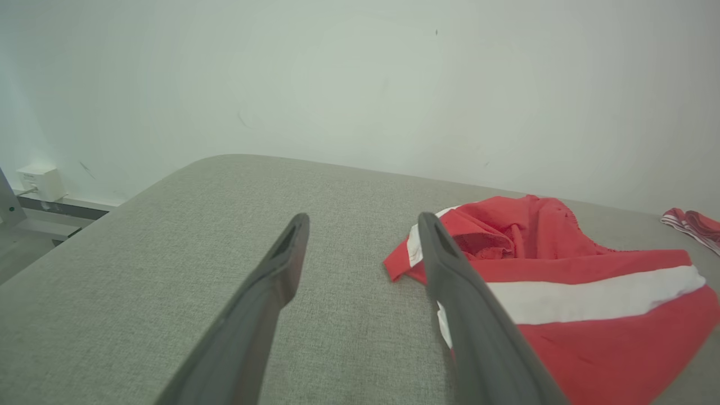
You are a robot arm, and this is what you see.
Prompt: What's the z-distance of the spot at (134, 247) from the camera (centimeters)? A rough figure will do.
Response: About 27 cm

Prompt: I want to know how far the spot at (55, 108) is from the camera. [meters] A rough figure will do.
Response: About 0.66 m

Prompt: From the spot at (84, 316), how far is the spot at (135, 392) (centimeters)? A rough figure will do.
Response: About 9 cm

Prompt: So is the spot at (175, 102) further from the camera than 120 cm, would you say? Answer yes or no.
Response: No

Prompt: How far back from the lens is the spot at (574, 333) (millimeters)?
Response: About 208 mm

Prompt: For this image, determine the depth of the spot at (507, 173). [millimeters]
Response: About 655 mm

